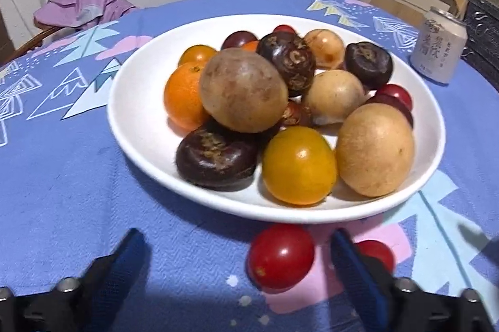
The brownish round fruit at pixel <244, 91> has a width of 4.3 centimeters.
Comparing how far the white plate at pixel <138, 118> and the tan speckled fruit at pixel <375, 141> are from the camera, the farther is the white plate.
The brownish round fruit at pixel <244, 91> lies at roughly 10.8 centimeters from the camera.
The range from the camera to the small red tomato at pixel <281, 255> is 9.8 centimeters.
